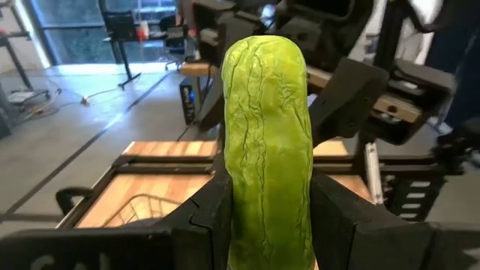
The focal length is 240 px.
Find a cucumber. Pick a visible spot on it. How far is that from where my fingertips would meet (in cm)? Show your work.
Where the fingertips would meet: at (264, 180), depth ≈ 11.0 cm
Cucumber: at (268, 151), depth ≈ 9.1 cm
Forward = object depth - fingertip depth = 9.1 - 11.0 = -1.9 cm
Right of the fingertips ≈ 0.0 cm
Down from the fingertips ≈ -1.4 cm
Straight-line distance = sqrt(forward^2 + right^2 + down^2) = sqrt((-1.9)^2 + 0.0^2 + (-1.4)^2) = 2.4 cm
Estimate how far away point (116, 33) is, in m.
4.301
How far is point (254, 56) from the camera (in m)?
0.095
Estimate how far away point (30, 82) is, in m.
4.216
